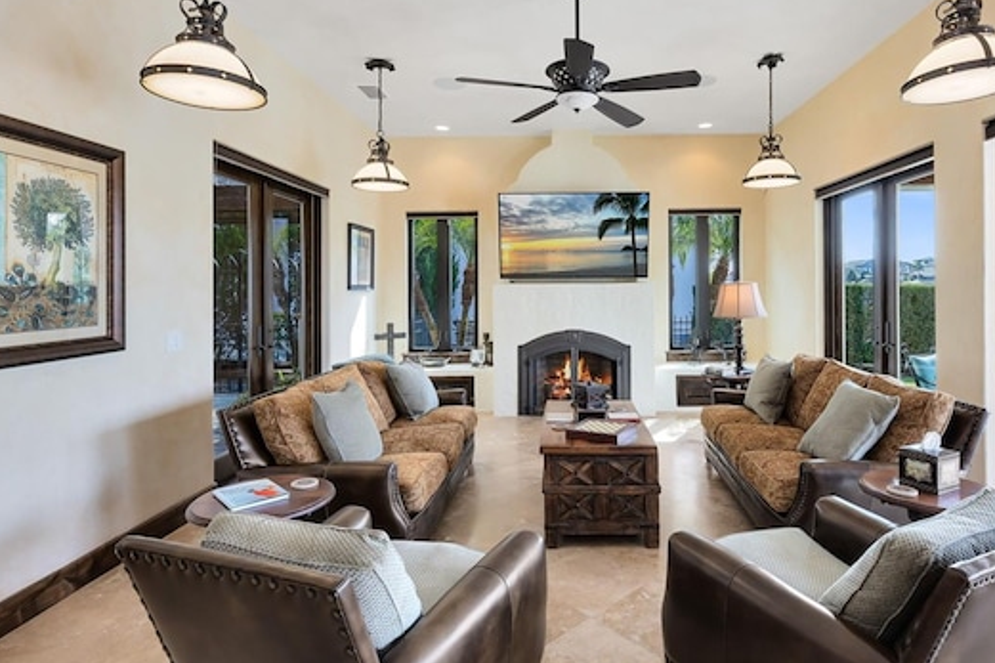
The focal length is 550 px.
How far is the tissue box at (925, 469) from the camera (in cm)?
227.7
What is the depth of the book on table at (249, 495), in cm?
228.5
